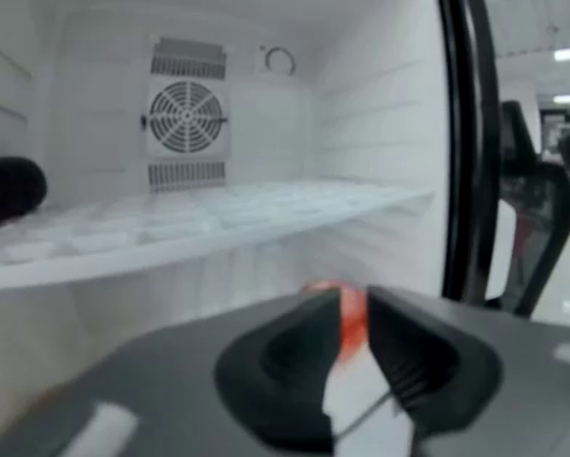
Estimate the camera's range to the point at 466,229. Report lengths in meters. Approximately 0.16 m.
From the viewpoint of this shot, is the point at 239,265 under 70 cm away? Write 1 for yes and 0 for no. 1
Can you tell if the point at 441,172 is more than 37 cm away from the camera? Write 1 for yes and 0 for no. 0
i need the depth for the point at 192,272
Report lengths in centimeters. I'd estimate 28 cm.
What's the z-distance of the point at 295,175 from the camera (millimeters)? Depth: 309 mm.
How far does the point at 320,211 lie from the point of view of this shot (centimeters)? Estimated at 13 cm.
